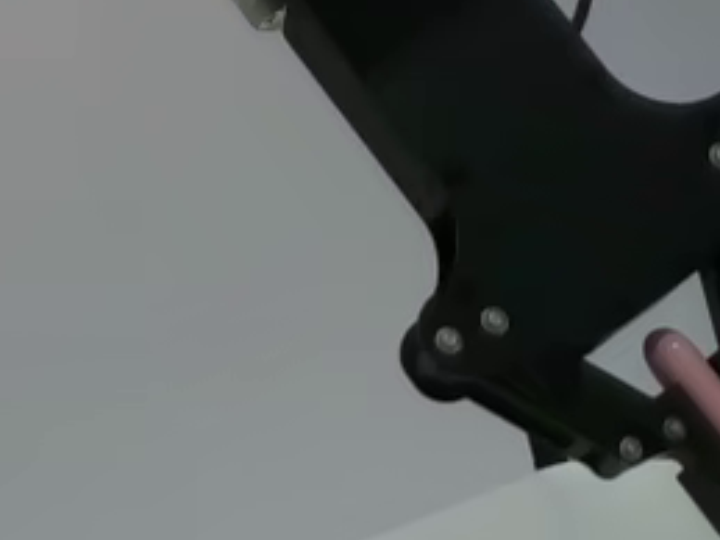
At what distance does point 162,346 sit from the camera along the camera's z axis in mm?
908

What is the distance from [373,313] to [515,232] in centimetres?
62.6

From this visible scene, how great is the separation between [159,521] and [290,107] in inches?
9.48

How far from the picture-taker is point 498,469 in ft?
3.28

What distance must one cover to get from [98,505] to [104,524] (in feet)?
0.04

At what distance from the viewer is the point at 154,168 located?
909 mm

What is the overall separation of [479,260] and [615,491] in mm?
595

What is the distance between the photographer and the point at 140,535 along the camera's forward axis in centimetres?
89.8

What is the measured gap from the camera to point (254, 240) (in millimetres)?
934

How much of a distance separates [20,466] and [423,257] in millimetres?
265

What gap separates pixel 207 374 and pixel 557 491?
211 mm

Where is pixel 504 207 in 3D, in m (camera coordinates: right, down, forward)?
(0.029, -0.013, 0.342)

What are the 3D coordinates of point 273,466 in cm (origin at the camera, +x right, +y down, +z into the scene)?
(-4.8, 10.9, 93.5)

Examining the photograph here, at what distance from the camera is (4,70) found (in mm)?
875

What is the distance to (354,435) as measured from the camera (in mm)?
959

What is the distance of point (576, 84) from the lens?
0.34 metres

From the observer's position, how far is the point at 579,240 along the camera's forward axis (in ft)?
1.12

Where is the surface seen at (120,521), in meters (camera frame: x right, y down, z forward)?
(-0.128, 0.135, 0.894)
